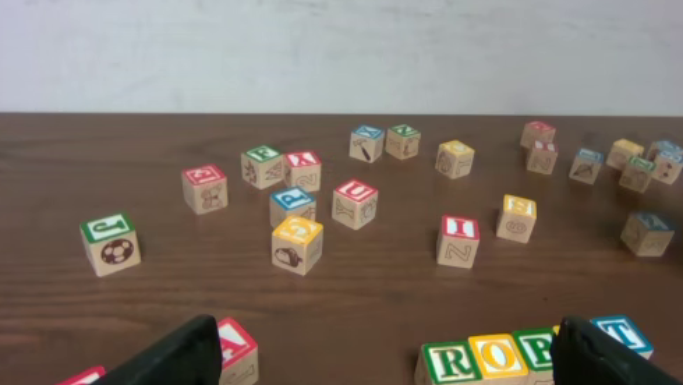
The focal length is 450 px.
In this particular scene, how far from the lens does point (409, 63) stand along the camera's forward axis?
0.617 metres

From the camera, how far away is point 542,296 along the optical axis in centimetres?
35.1

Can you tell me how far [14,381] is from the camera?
10.73 inches

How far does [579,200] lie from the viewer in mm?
482

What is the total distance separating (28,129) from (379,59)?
0.420 metres

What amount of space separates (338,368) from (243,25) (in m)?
0.428

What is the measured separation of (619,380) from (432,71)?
60.5 centimetres

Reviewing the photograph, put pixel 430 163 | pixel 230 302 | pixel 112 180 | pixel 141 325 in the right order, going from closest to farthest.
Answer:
pixel 141 325, pixel 230 302, pixel 112 180, pixel 430 163

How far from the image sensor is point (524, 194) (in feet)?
1.584

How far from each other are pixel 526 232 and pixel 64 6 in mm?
541

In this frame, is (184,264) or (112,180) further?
(112,180)

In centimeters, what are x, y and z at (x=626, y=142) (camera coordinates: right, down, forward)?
(36.9, -6.4, 55.0)

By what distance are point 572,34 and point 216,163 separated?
0.533 meters

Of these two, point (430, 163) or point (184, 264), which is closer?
point (184, 264)

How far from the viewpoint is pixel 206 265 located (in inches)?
14.19

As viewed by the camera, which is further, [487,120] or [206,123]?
[487,120]

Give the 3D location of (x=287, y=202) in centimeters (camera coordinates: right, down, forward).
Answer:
(-4.4, 0.9, 38.5)

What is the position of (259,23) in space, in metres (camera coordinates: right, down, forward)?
(-0.098, -0.207, 0.557)

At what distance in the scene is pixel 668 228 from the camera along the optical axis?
390mm

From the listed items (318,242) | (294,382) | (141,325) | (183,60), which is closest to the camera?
(294,382)

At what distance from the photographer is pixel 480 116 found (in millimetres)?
669

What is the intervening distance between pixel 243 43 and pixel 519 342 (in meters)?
0.465

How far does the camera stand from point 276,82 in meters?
0.601
